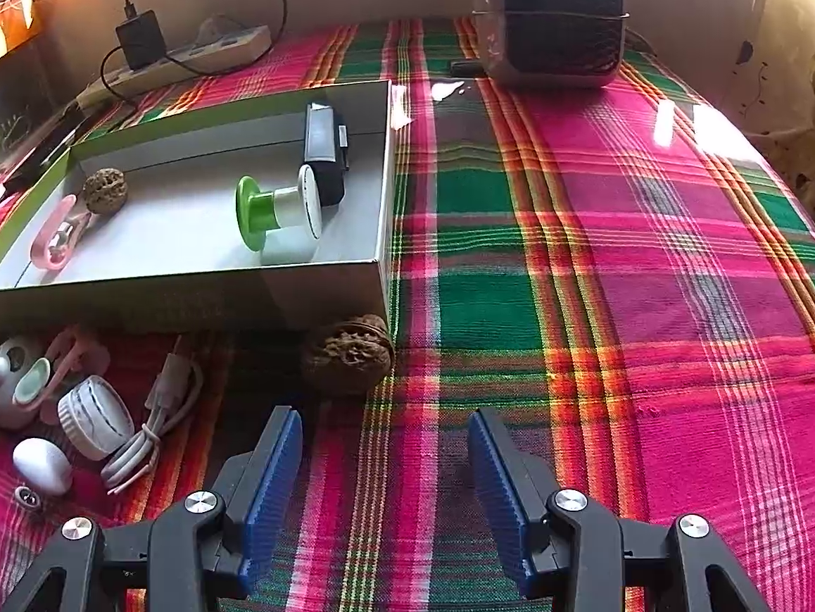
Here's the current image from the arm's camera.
Q1. Does the walnut measure over 6 centimetres across? Reply YES or NO.
A1. NO

Q2. In the camera view, which way is the small grey heater from the walnut: left or right?
A2. right

Q3. If the robot picked up the small grey heater, which horizontal direction would it need to carry it to reach the green-ended spool?
A3. left

Q4. With respect to the camera, is the walnut moved farther or closer when it's brought to the small grey heater?
A4. farther

Q5. To land on the walnut, should the small grey heater move up or down on screen?
A5. down

Q6. To drag the small grey heater across to the green-ended spool, does it go up or down in the image?
A6. down

